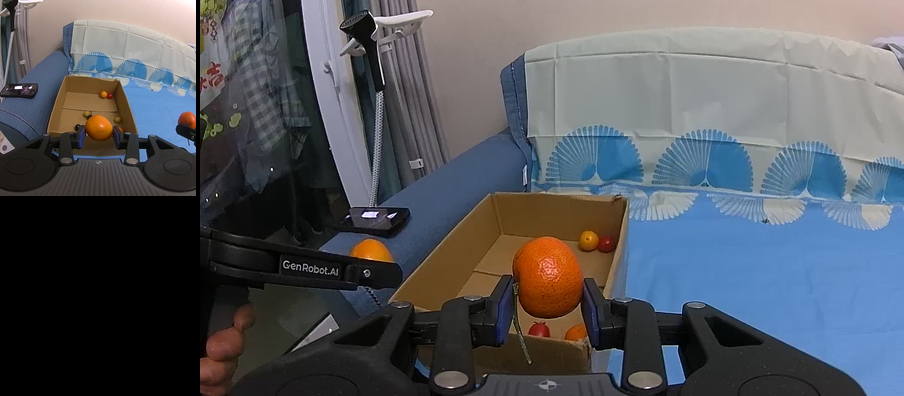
Checking: how far is the cardboard box at pixel x=126, y=105 from the large orange at pixel x=98, y=127, in mm? Answer: 343 millimetres
Let me know the depth of point x=81, y=52. Answer in mm. Answer: 771 millimetres
How far off is point x=112, y=6 from whoever took this picture, in mm? Answer: 694 millimetres
How far back from the lens is point x=98, y=25, in mm? Answer: 691 millimetres
From the camera's point of view, which is nearer: the small fruits at pixel x=102, y=94 or the cardboard box at pixel x=126, y=105? Answer: the cardboard box
Of the two, the large orange at pixel x=98, y=127 and point x=57, y=118, which one is farther back? Answer: point x=57, y=118
How far does the camera sit from point x=22, y=158, in mm? Answer: 52 millimetres
Quick one: depth of point x=34, y=79, in mm? Answer: 446 millimetres
